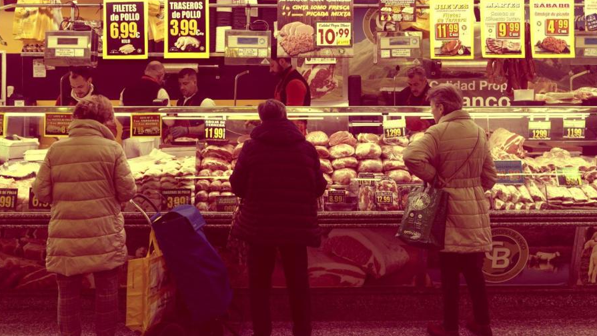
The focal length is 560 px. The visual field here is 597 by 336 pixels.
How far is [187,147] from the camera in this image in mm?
4528

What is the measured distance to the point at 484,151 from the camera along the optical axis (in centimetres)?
378

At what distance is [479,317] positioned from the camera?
3.83 metres

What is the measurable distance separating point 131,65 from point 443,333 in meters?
6.95

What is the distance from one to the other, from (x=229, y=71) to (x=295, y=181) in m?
5.73

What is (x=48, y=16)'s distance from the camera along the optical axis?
15.9ft

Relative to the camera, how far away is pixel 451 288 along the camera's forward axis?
3.78m

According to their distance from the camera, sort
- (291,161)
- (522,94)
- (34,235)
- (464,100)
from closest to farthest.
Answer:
(291,161)
(34,235)
(522,94)
(464,100)

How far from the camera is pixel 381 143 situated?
471 centimetres

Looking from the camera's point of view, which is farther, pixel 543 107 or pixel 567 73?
pixel 567 73

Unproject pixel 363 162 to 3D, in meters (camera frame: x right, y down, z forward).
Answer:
(0.51, -0.05, 4.48)

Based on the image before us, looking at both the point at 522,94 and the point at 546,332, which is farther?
the point at 522,94

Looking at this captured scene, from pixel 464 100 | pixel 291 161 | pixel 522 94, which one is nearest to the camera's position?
pixel 291 161

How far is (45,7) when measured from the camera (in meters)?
4.76

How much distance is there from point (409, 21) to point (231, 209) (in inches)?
84.1

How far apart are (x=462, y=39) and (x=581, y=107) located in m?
1.08

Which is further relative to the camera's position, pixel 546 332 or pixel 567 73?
pixel 567 73

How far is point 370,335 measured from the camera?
4.04 m

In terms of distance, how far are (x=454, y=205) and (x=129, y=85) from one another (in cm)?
671

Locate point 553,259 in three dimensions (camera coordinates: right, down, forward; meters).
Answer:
(1.94, 0.69, 4.35)

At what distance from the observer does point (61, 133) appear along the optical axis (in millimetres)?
4382

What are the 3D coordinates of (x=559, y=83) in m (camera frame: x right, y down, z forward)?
(3.97, -1.28, 8.65)

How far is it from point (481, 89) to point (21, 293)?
21.7 feet
